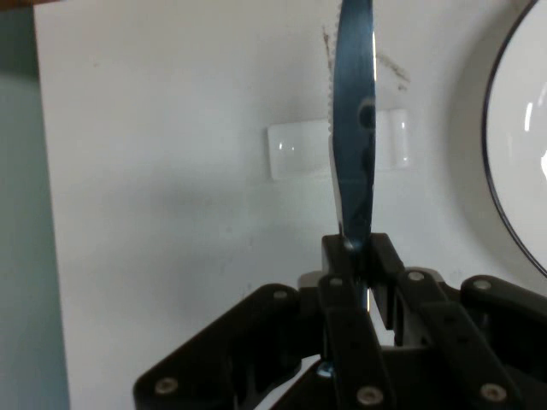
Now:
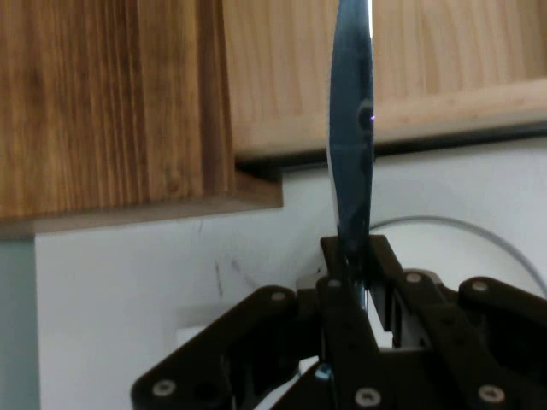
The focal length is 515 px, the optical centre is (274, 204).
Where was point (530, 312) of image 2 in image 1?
on the gripper
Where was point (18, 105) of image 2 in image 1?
out of view
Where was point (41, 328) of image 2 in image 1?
[55, 149]
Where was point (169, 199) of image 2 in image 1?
out of view
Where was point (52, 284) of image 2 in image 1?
[68, 84]
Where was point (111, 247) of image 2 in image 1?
[157, 23]
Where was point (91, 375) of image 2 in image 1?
[134, 213]
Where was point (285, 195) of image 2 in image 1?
out of view
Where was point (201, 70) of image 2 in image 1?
out of view
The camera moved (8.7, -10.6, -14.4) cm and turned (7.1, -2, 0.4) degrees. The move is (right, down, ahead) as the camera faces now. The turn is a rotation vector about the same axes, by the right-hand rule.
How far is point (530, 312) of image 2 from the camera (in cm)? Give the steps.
In image 1: it moves with the camera, so can't triangulate
Depth by eye ≈ 13.2 cm
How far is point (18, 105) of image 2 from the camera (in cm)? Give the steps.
In image 1: out of view, so can't triangulate
Depth by eye ≈ 32.3 cm
